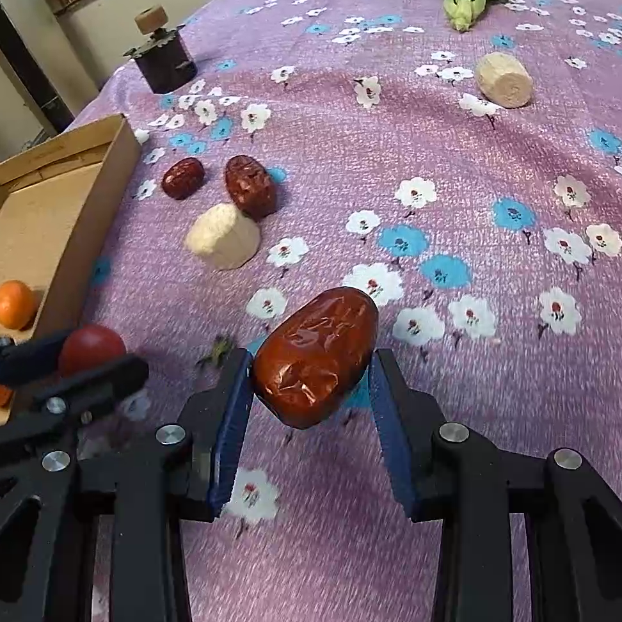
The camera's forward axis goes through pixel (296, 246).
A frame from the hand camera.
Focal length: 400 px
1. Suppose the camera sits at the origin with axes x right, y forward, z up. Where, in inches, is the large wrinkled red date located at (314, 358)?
(0.1, 4.2, -1.1)
